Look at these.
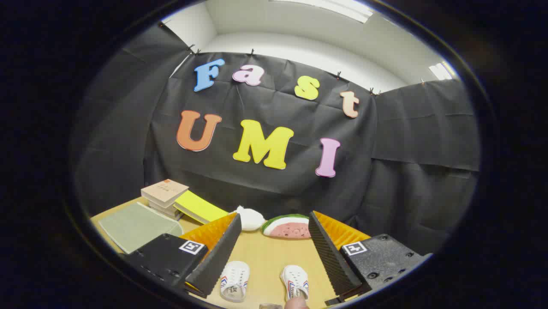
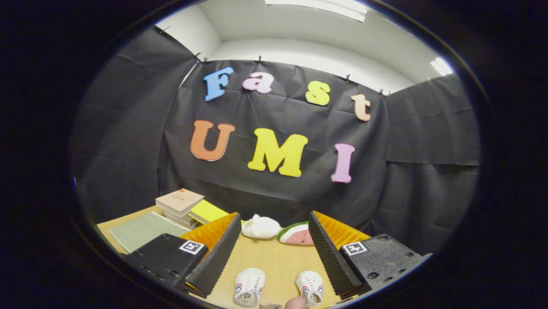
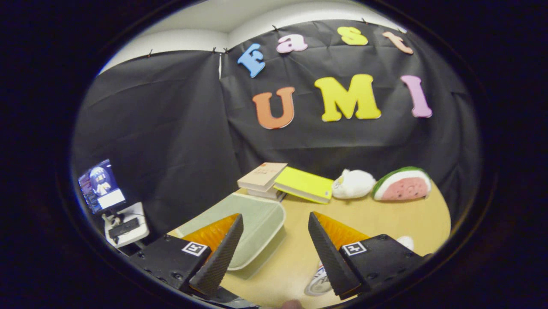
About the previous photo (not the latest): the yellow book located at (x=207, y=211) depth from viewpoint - 22.2 inches.
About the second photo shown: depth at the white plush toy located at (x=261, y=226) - 22.3 inches.
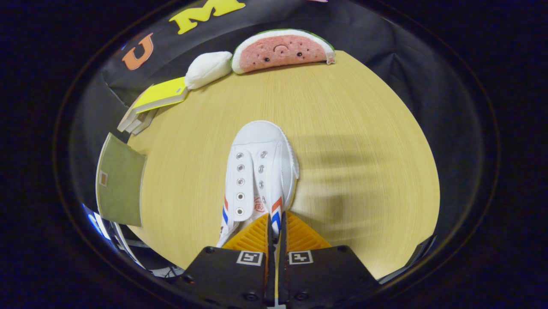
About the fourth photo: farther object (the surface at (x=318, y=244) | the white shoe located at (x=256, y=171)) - The white shoe located at (x=256, y=171).
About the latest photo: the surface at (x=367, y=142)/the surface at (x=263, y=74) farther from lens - The surface at (x=263, y=74).
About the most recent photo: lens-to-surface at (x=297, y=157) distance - 7.3 inches.
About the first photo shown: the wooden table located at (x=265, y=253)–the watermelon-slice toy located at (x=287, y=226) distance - 7.6 inches.
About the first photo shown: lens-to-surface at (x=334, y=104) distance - 39.1 inches.
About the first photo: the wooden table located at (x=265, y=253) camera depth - 16.7 inches.
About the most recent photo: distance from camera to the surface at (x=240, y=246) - 3.2 inches.
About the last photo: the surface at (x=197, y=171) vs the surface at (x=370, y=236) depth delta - 4.0 inches.
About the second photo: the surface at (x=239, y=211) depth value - 32.6 inches.
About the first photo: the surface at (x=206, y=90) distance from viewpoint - 33.0 inches.
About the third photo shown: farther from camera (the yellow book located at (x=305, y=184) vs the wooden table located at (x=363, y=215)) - The yellow book.
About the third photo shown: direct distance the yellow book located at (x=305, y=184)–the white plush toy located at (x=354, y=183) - 8.3 inches.
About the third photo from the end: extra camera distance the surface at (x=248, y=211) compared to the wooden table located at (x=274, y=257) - 16.2 inches.
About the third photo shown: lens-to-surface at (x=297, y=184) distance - 22.2 inches.
